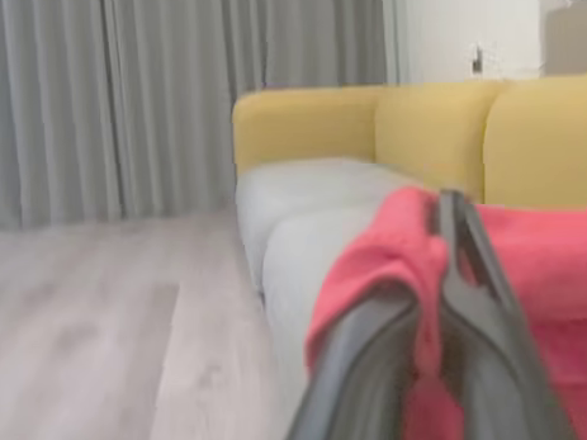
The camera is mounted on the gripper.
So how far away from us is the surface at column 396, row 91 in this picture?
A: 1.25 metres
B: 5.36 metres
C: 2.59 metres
C

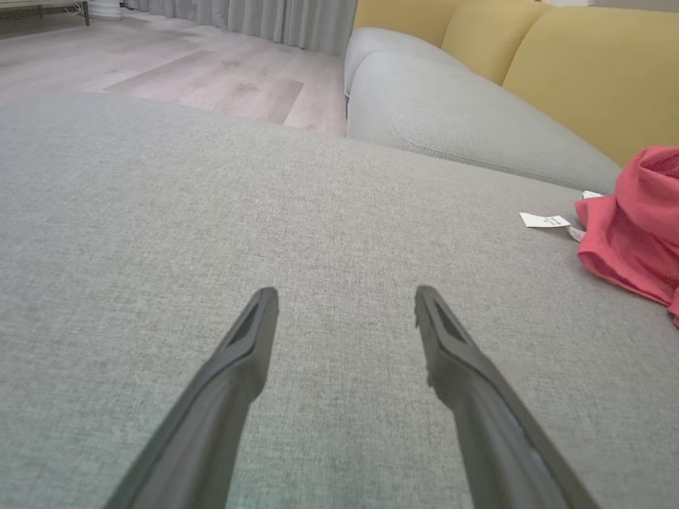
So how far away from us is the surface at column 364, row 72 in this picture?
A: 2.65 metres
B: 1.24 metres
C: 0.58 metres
B

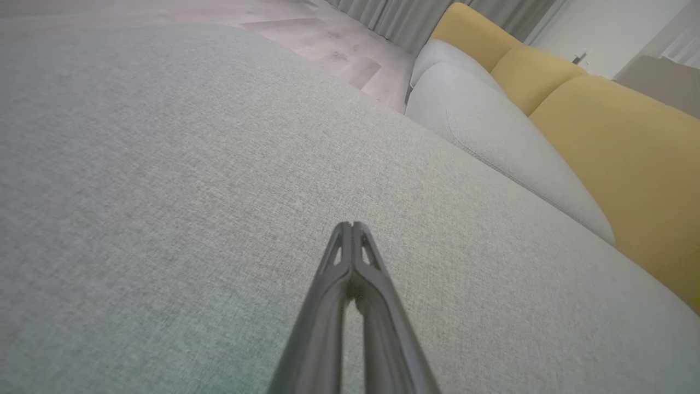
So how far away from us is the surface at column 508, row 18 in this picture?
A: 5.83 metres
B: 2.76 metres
B

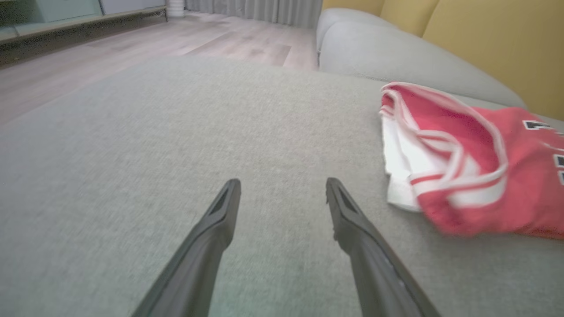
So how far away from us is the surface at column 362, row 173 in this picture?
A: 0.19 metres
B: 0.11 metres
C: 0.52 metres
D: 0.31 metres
A

